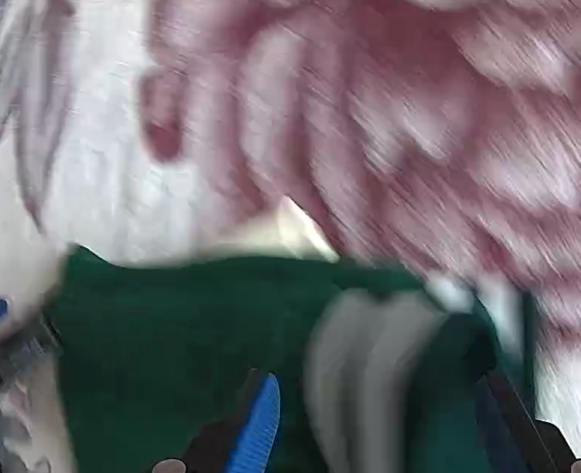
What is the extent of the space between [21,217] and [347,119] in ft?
1.28

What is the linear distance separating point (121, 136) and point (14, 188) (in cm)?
19.8

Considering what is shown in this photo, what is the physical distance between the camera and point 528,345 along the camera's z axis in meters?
0.25

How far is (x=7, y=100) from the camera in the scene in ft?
1.59

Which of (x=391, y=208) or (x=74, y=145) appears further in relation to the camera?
(x=74, y=145)

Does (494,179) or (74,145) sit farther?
(74,145)

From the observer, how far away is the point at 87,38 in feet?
1.35

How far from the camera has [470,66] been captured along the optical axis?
0.26 metres

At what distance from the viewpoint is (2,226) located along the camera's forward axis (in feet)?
1.60

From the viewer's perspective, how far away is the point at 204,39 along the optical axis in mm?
346

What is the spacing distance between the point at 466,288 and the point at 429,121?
10.8cm

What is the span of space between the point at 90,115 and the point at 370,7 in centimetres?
27.6

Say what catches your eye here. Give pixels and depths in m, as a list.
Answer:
- floral blanket (454, 52): 0.265 m

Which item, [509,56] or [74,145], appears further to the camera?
[74,145]

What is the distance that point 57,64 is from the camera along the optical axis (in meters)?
0.43

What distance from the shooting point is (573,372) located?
0.24 meters

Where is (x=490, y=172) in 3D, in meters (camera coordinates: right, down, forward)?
(0.120, -0.040, 0.259)

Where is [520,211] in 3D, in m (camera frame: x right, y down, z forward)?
(0.137, -0.017, 0.252)
